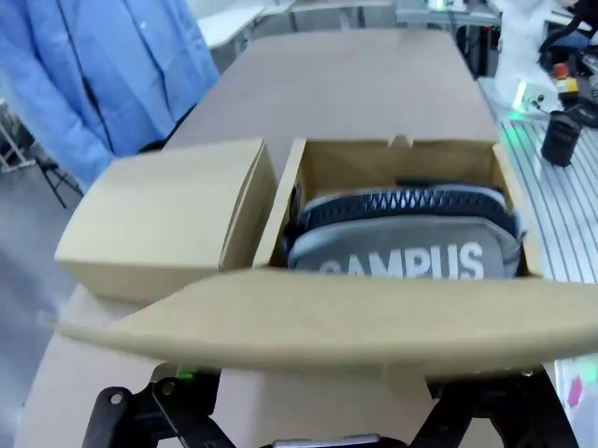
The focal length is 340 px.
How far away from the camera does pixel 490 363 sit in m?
0.074

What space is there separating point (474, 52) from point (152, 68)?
6.520ft

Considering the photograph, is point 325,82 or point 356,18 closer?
point 325,82

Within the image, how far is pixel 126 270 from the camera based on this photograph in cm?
31.9

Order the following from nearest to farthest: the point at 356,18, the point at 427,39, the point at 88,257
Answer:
the point at 88,257, the point at 427,39, the point at 356,18

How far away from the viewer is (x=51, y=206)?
2187 mm

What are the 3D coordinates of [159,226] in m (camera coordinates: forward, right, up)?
(0.332, -0.145, 0.003)

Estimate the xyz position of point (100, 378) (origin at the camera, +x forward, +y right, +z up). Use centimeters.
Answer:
(31.9, -23.0, -17.3)

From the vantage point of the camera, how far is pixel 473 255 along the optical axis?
0.253m

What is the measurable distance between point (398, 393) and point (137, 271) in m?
0.277

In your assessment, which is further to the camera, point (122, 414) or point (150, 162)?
point (150, 162)

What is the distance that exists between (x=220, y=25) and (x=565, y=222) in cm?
143.4

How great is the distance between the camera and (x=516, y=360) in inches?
2.88

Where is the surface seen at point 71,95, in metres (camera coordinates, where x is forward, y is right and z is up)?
(0.506, -0.431, 0.253)

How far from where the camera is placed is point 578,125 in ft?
1.746

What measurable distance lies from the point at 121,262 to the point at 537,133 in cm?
88.6

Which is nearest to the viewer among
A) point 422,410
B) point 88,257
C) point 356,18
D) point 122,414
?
point 122,414

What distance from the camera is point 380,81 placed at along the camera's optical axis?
24.75 inches

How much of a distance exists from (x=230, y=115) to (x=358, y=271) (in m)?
0.485

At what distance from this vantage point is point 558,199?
53.9 centimetres

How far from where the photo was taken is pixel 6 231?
2.156 m

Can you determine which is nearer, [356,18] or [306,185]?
[306,185]

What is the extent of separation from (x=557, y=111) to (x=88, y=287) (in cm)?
92.4
